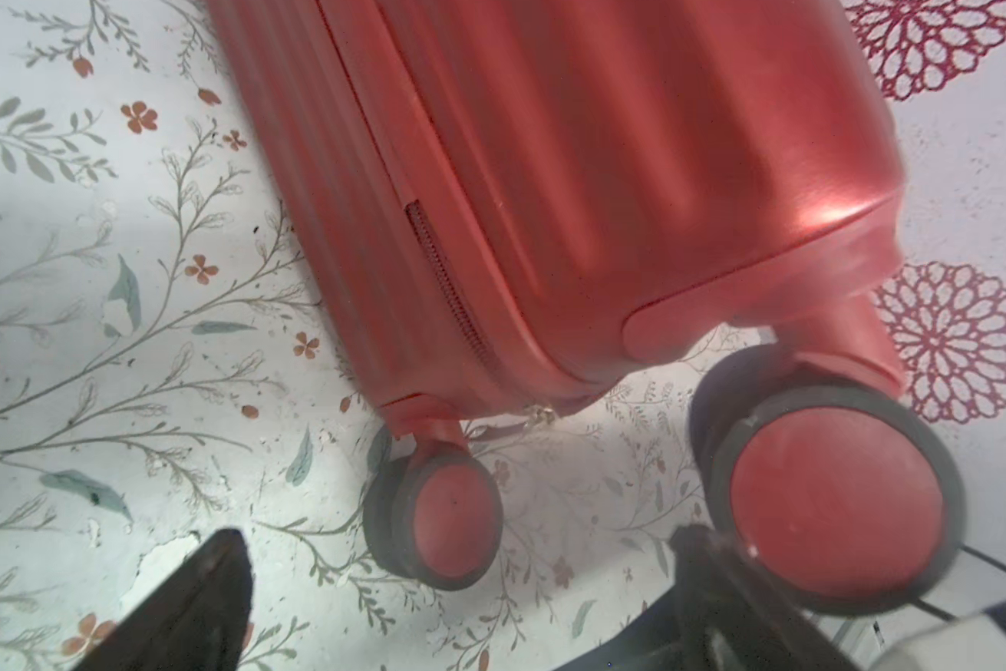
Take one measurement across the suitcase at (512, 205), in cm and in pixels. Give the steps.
Real size ≈ 22.4 cm
Opposite edges: (312, 269), (877, 89)
Apparent size = √((877 - 312)² + (269 - 89)²) = 593 px
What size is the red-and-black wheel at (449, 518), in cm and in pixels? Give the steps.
Real size ≈ 6.6 cm
Opposite edges: (364, 518), (503, 518)
Apparent size = 503 - 364 = 139 px
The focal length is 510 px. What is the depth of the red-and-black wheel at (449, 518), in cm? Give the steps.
Depth = focal length × real size / apparent size = 510 × 6.6 / 139 = 24.2 cm
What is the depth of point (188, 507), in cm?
21.0
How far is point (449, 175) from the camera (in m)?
0.17
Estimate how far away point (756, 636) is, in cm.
6.9
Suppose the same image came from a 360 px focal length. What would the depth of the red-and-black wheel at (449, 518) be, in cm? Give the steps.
Depth = focal length × real size / apparent size = 360 × 6.6 / 139 = 17.1 cm
